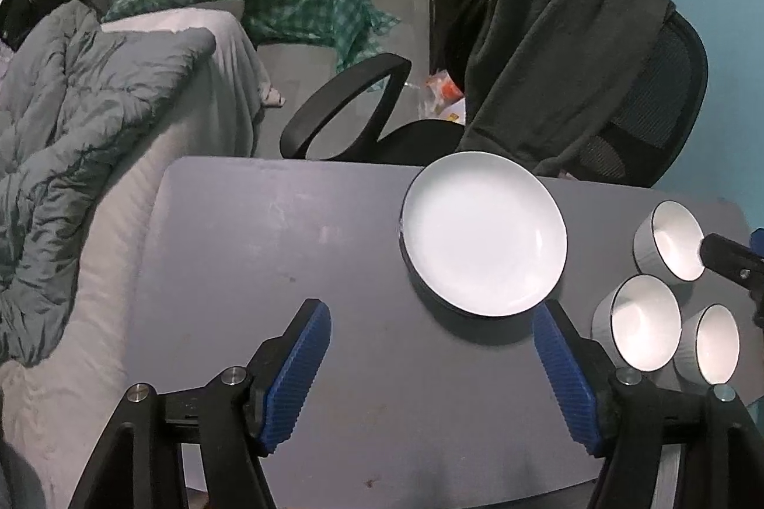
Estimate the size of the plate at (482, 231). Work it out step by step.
True size ~ 17.0 cm
Edge pixels: (413, 182), (553, 287)
Apparent size = sqrt((553 - 413)**2 + (287 - 182)**2) = 175 px
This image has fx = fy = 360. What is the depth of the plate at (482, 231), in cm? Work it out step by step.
Distance from the camera = focal length * true size / apparent size = 360 * 17.0 / 175 = 35.0 cm
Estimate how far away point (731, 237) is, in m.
0.453
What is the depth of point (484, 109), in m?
0.622
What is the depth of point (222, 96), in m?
0.821
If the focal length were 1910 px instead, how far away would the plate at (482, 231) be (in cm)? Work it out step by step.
Distance from the camera = focal length * true size / apparent size = 1910 * 17.0 / 175 = 185.5 cm
